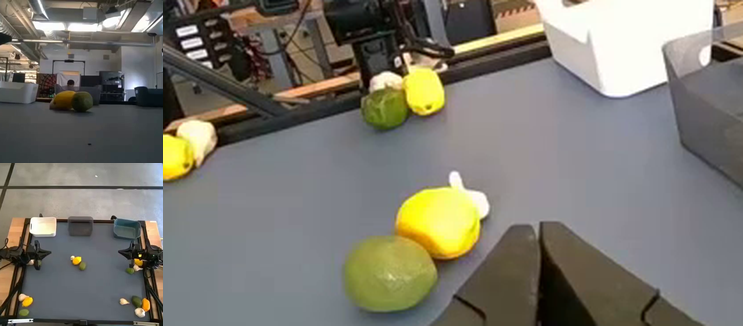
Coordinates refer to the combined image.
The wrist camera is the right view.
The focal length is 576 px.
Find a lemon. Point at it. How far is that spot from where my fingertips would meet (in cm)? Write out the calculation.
Where the fingertips would meet: at (526, 258), depth: about 10.9 cm
Lemon: at (421, 93), depth: about 65.3 cm
Ahead = object depth - fingertip depth = 65.3 - 10.9 = 54.4 cm
Right of the fingertips: about -6.6 cm
Down from the fingertips: about -9.5 cm
Total distance = sqrt(ahead^2 + right^2 + down^2) = sqrt(54.4^2 + (-6.6)^2 + (-9.5)^2) = 55.6 cm
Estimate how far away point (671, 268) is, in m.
0.355
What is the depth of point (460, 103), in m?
0.687
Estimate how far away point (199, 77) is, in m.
0.697
